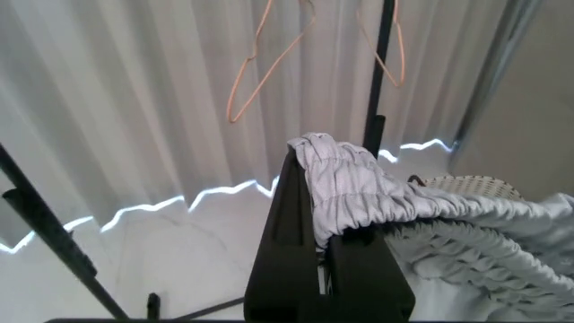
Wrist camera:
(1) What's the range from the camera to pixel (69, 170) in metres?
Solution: 1.21
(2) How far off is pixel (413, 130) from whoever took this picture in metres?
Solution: 1.73
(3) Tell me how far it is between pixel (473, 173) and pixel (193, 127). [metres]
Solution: 1.44
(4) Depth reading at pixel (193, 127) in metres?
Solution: 1.33
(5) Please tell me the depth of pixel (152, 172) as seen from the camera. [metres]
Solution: 1.39
